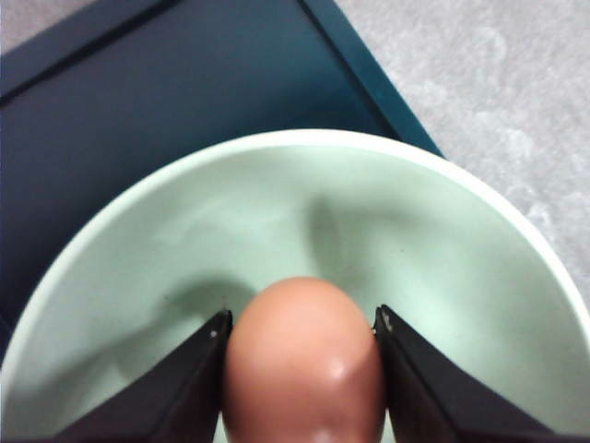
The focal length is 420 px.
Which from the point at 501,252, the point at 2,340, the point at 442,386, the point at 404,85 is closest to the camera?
the point at 442,386

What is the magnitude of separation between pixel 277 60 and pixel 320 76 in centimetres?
1.6

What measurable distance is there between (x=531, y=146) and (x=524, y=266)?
0.248 feet

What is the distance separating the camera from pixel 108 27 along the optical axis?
0.144 metres

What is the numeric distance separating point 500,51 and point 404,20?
0.040m

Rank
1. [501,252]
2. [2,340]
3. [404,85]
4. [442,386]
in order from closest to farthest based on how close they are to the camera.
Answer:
[442,386] → [501,252] → [2,340] → [404,85]

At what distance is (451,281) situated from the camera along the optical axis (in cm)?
12.9

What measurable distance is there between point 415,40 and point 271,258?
0.100 metres

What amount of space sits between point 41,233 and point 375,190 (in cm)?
10.9

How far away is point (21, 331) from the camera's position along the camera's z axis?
0.089 metres

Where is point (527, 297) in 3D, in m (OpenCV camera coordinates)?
(0.058, 0.020, 0.111)

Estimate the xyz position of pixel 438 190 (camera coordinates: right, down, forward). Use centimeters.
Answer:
(3.4, -0.8, 10.9)

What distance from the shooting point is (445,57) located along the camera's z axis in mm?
162

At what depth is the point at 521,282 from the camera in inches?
4.38

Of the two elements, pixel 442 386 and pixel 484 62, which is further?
pixel 484 62

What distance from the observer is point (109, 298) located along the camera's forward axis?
0.108 metres

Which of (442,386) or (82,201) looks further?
(82,201)

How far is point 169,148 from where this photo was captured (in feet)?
0.474

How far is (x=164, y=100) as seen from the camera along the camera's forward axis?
0.478ft

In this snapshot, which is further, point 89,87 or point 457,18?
point 457,18

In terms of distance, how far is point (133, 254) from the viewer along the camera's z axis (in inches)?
4.28

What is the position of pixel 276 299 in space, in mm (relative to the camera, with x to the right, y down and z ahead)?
(-8, 20, 107)

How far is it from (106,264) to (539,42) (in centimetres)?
17.6
